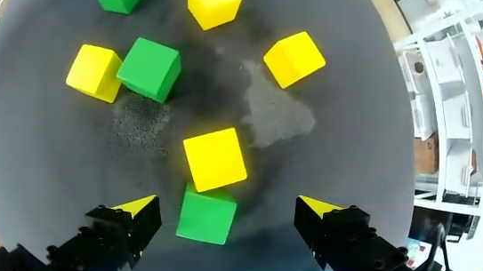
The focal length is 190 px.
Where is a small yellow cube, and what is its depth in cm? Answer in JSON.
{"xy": [213, 153], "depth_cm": 9.7}
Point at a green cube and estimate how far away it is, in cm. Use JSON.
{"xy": [207, 214], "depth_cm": 9.4}
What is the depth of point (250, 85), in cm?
13.4
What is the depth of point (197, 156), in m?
0.10
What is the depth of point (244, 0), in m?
0.14
